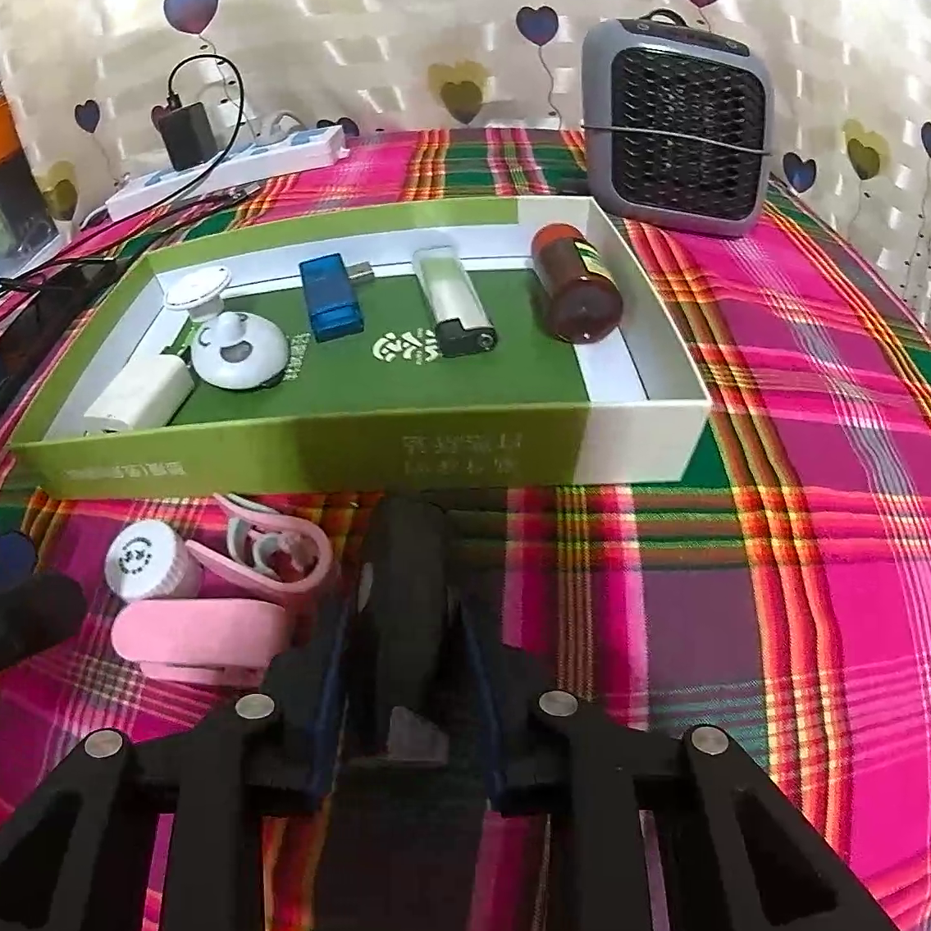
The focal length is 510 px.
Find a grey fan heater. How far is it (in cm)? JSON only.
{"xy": [678, 103], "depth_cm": 18.2}
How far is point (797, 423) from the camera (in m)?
0.150
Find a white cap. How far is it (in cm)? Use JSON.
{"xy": [149, 563], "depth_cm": 13.1}
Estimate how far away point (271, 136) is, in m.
0.394
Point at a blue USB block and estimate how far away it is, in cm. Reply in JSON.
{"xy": [327, 289], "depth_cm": 20.7}
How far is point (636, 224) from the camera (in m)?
0.244
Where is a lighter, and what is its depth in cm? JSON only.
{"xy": [464, 330], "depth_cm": 18.4}
